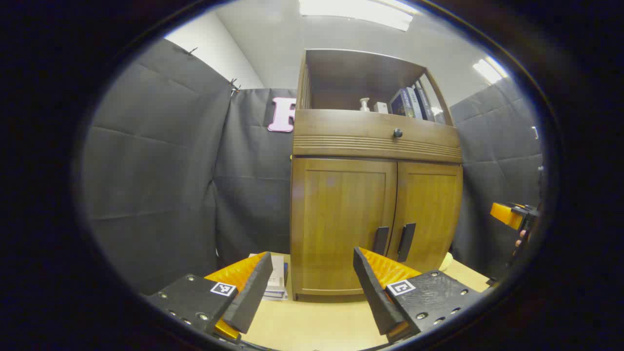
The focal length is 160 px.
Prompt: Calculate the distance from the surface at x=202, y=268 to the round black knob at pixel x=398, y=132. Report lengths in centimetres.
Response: Approx. 124.7 cm

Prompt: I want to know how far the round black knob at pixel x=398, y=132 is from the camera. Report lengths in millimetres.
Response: Approx. 374 mm

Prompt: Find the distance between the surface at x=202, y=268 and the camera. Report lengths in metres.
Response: Approx. 0.626 m

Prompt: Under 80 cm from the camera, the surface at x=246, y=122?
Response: Nope

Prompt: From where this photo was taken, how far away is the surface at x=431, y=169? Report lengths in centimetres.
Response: Approx. 38.4 cm

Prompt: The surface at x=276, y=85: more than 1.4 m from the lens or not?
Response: Yep

